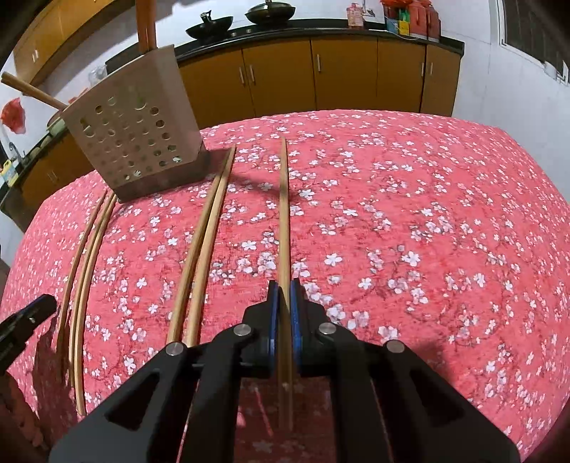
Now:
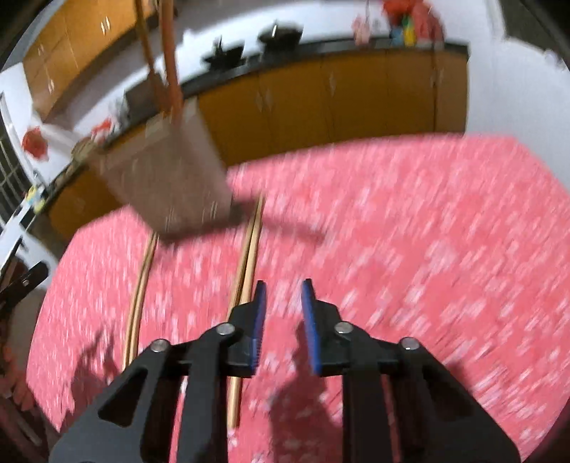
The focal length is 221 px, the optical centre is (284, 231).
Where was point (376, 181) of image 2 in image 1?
[361, 143]
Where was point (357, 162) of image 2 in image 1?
[340, 125]
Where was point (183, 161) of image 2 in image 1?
[149, 102]
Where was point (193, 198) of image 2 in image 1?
[156, 147]
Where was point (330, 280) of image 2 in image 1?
[306, 240]
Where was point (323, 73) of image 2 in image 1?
[310, 51]
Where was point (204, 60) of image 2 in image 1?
[190, 33]
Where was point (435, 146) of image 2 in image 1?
[424, 121]
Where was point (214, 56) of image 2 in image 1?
[201, 27]
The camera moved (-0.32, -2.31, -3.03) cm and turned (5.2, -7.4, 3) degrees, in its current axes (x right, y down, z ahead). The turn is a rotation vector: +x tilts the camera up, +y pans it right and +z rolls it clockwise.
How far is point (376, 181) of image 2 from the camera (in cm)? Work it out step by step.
In image 1: (361, 143)
Lens distortion: too large to triangulate
Depth: about 25.9 cm
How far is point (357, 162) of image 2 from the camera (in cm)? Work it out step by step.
In image 1: (340, 125)
Lens distortion: too large to triangulate
Depth: about 29.4 cm
